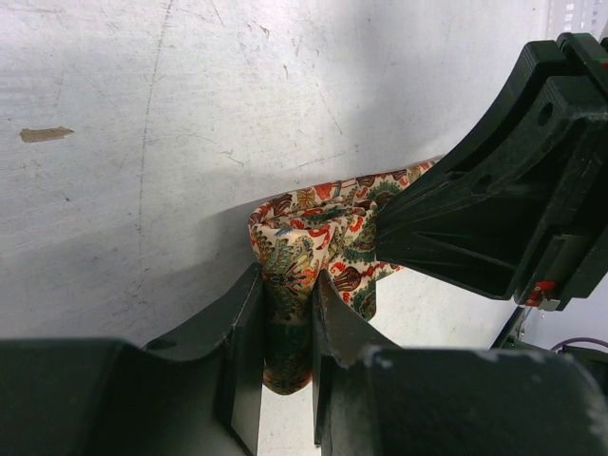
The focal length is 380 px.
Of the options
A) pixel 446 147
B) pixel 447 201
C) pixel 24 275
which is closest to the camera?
pixel 24 275

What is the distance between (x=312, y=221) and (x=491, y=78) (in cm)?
29.8

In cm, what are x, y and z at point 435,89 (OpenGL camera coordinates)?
(9.5, 10.1, -26.4)

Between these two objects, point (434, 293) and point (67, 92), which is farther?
point (434, 293)

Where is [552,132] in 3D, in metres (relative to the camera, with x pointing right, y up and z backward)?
(0.078, 0.031, -0.116)

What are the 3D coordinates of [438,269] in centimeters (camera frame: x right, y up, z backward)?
(6.9, -1.9, -18.8)

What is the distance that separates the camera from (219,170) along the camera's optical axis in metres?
0.144

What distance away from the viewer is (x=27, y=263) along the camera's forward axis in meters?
0.103

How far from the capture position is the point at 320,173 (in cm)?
18.8

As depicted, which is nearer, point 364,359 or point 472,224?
point 364,359

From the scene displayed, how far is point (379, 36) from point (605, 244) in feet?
0.491

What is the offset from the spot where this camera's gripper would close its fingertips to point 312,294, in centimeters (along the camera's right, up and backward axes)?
(0.8, -0.3, 3.0)

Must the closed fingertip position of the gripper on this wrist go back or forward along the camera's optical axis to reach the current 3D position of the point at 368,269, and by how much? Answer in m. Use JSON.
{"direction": "forward", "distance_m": 0.025}

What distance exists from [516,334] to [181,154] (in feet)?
2.051

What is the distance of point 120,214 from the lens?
0.392ft

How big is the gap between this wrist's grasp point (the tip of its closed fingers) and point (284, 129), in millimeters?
65

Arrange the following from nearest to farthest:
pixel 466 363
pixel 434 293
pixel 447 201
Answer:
pixel 466 363 < pixel 447 201 < pixel 434 293

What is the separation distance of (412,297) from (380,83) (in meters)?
0.165

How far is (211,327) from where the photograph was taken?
0.279 feet

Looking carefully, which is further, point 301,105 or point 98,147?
point 301,105

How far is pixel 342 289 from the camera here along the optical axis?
16.1 cm

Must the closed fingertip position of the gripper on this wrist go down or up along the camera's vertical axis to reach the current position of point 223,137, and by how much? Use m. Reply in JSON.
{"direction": "up", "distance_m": 0.054}

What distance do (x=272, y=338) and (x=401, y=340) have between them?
0.777 ft

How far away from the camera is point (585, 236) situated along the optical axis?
0.137 m

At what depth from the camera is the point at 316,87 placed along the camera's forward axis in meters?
0.176

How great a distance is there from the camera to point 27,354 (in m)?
0.033

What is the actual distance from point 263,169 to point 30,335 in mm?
100
